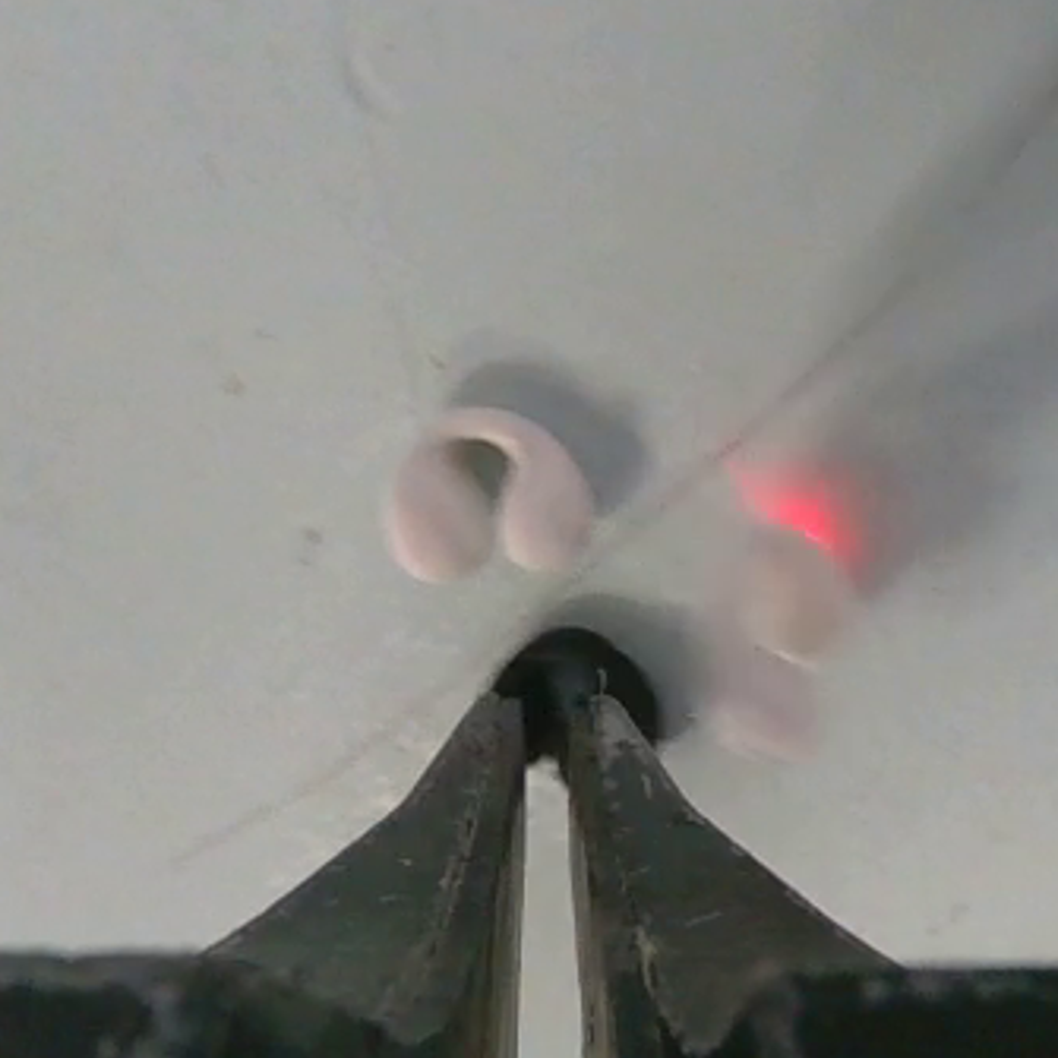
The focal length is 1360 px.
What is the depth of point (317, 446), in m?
0.198
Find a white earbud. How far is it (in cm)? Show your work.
Pixel: (443, 516)
Endpoints: (390, 494), (592, 494)
Apparent size = 592 − 390 = 202 px
Actual size ≈ 2.7 cm
Depth = focal length × actual size / apparent size = 1360 × 2.7 / 202 = 18.2 cm
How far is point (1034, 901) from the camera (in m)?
0.174
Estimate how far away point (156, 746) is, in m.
0.250
